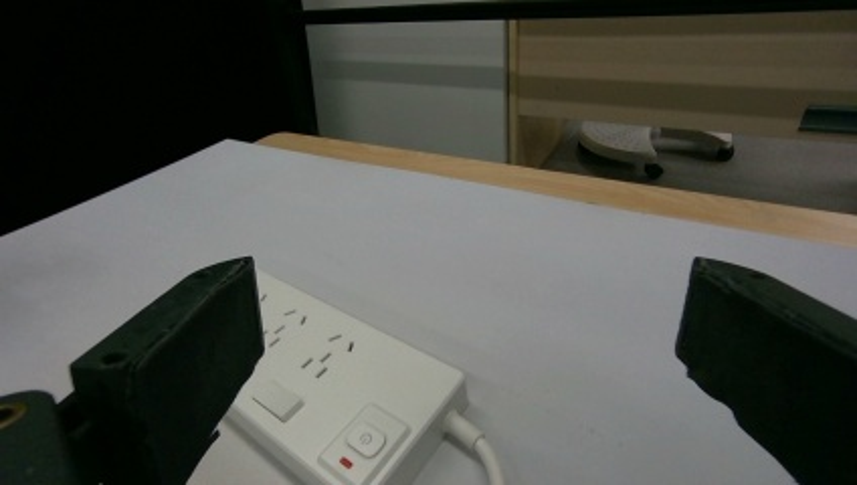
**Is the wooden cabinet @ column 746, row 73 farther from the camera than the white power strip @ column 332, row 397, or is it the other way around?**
wooden cabinet

